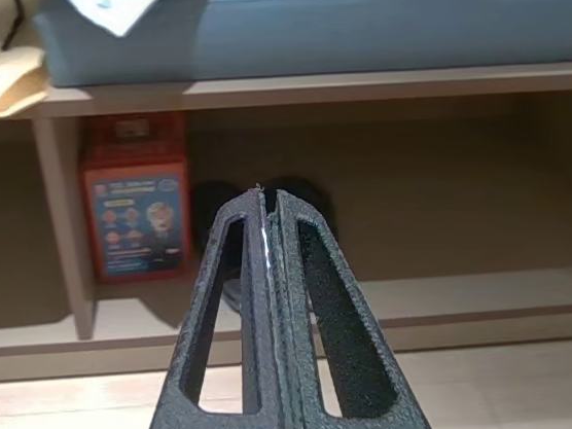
Between the point at (201,178) and the point at (204,45), the one more in the foreground is the point at (204,45).
The distance separating the point at (201,178) and the point at (204,45) is roughly 486 mm.
Comparing the point at (51,302) and the point at (245,77), the smaller distance from the camera belongs to the point at (245,77).
Looking through the camera, the point at (99,354) is about 870 mm away.
The camera sees the point at (317,67) at a depth of 694 mm.
The point at (485,161) appears at a camera distance of 1214 mm.
The distance separating the point at (485,161) and the point at (99,354) is roughly 738 mm.
